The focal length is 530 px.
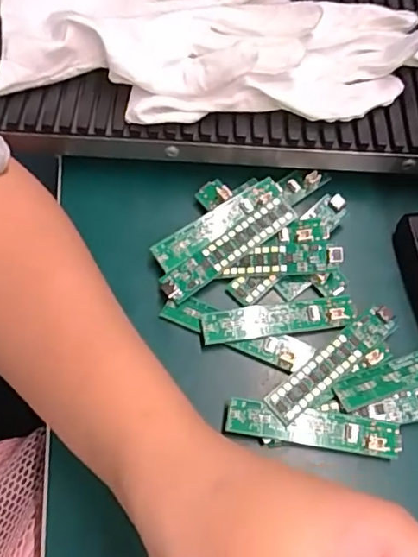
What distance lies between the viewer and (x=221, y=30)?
302 mm

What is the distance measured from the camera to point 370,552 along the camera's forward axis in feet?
0.443

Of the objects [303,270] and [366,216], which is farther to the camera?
[366,216]

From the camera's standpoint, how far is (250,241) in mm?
296

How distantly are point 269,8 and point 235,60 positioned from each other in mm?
55

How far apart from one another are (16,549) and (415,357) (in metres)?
0.233

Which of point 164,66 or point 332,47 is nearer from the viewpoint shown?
point 164,66

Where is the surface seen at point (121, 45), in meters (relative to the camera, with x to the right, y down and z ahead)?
(-0.046, -0.123, 0.287)

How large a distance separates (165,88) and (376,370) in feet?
0.604

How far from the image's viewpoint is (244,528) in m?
0.140

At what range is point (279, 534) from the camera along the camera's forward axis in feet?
0.452

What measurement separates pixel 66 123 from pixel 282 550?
0.808 ft

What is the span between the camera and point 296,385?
26.5cm

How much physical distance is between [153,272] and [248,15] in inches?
6.00

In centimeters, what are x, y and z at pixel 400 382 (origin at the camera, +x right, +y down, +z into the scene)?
(9.7, 5.3, 27.1)

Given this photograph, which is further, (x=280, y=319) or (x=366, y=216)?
(x=366, y=216)

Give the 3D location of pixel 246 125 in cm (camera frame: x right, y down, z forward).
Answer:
(2.1, -8.5, 30.0)

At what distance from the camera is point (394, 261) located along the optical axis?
314 mm

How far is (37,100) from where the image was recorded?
0.993 ft

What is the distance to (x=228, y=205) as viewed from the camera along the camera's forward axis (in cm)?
30.7

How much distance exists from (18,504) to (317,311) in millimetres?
200
